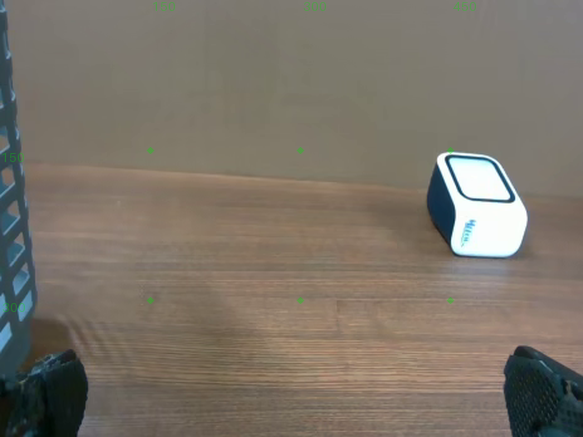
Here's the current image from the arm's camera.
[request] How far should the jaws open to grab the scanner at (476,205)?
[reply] ~11.4 centimetres
